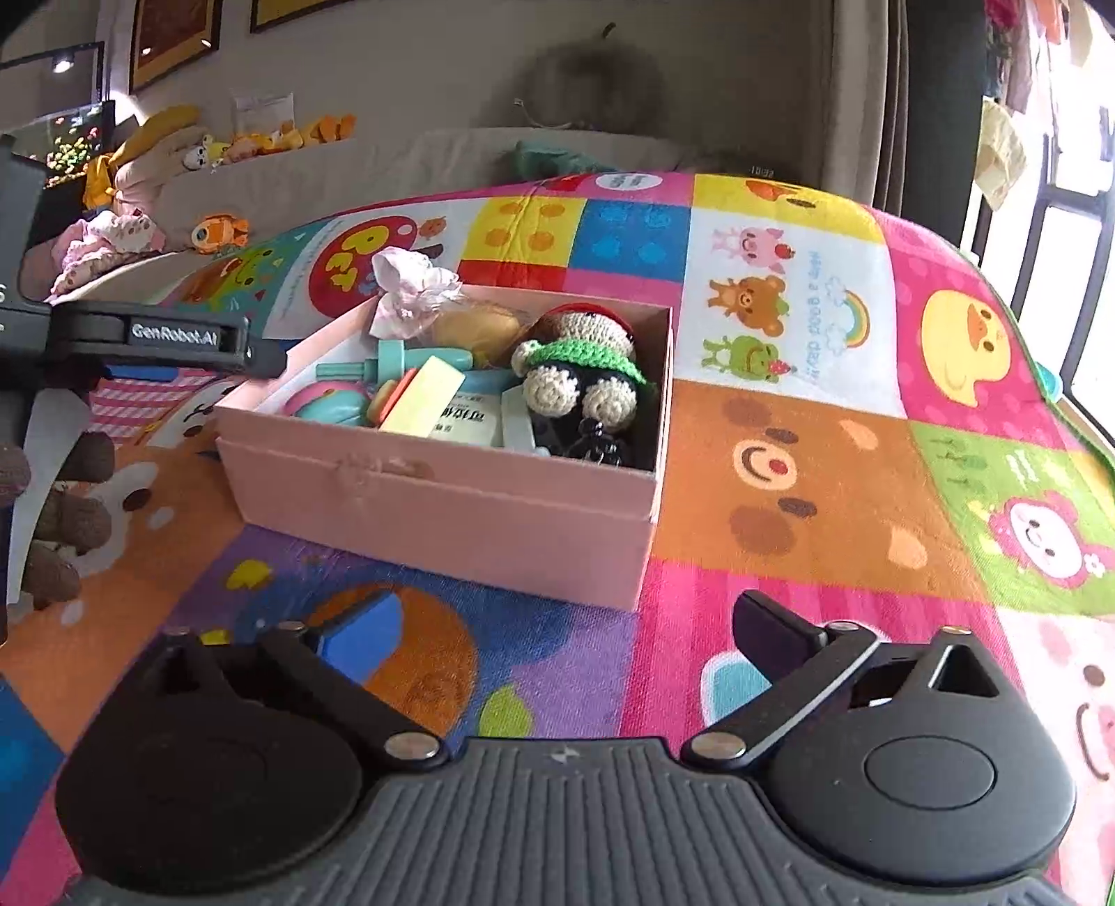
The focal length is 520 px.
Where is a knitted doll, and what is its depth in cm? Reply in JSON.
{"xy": [586, 363], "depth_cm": 23.0}
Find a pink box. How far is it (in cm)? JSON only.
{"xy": [566, 530], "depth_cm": 18.5}
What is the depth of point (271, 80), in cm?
114.9
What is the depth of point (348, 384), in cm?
22.0
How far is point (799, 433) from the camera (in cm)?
33.0
